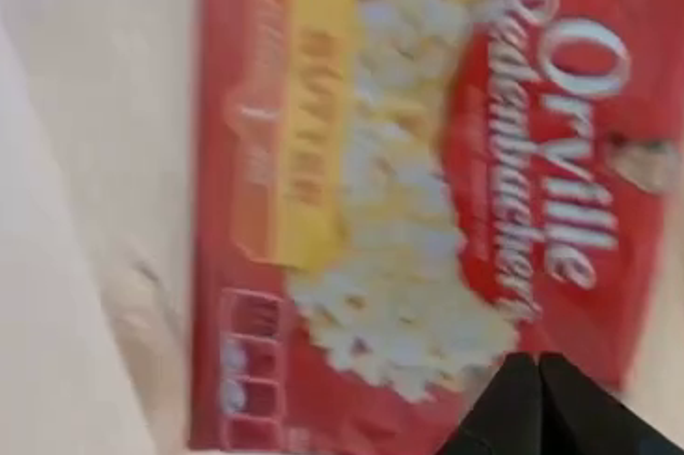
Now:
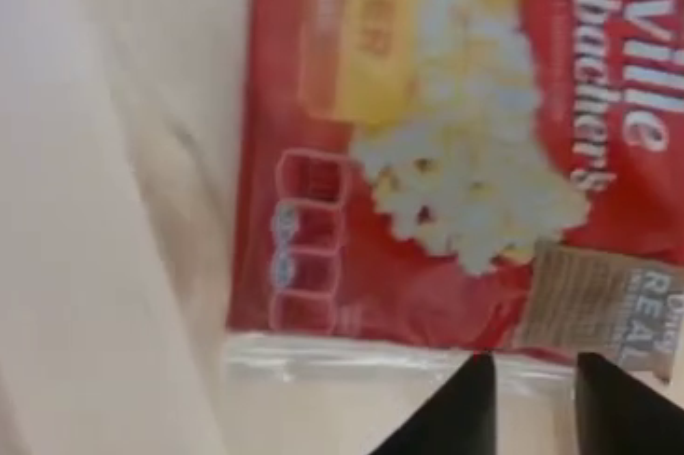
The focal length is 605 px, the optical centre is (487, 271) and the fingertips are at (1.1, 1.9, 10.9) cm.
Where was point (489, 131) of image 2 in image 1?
[415, 270]
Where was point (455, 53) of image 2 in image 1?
[380, 199]
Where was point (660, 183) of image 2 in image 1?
[588, 314]
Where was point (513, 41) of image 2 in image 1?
[435, 187]
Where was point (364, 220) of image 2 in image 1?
[303, 353]
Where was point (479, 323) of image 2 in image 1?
[419, 442]
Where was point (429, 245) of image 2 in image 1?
[366, 374]
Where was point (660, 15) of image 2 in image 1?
[578, 156]
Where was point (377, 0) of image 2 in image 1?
[307, 154]
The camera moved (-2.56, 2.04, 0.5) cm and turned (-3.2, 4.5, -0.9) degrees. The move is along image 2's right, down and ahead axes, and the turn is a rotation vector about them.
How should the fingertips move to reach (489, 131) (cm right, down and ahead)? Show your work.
In image 1: (415, 270)
Lens distortion: small
Without the rotation = (415, 270) rotated by (3.2, -4.5, 0.9) degrees = (366, 234)
Parallax in x = 366 - 489 = -123 px
Pixels from centre = 366 - 487 = -121 px
Depth = (focal length * move right - pixels from centre * move ahead) / parallax = (605 * (-2.56) - (-121) * 0.5) / (-123) = (-1548.8 - (-60.5)) / (-123) = -1488.3 / (-123) = 12.1 cm
Right of the camera = (x - centre x) * depth / focal length = (489 - 487) * 12.1 / 605 = 0.0 cm
Down from the camera = (y - centre y) * depth / focal length = (131 - 271) * 12.1 / 605 = -2.8 cm
From the fingertips = (right, down, depth) - fingertips = (0.0, -2.8, 12.1) - (1.1, 1.9, 10.9) = (-1.1, -4.7, 1.2) cm
Between the fingers? no
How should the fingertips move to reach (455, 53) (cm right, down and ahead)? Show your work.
In image 1: (380, 199)
Lens distortion: small
Without the rotation = (380, 199) rotated by (3.2, -4.5, 0.9) degrees = (331, 161)
Parallax in x = 331 - 455 = -124 px
Pixels from centre = 331 - 487 = -156 px
Depth = (focal length * move right - pixels from centre * move ahead) / parallax = (605 * (-2.56) - (-156) * 0.5) / (-124) = (-1548.8 - (-78)) / (-124) = -1470.8 / (-124) = 11.9 cm
Right of the camera = (x - centre x) * depth / focal length = (455 - 487) * 11.9 / 605 = -0.6 cm
Down from the camera = (y - centre y) * depth / focal length = (53 - 271) * 11.9 / 605 = -4.3 cm
From the fingertips = (right, down, depth) - fingertips = (-0.6, -4.3, 11.9) - (1.1, 1.9, 10.9) = (-1.7, -6.2, 1.0) cm
Between the fingers? no
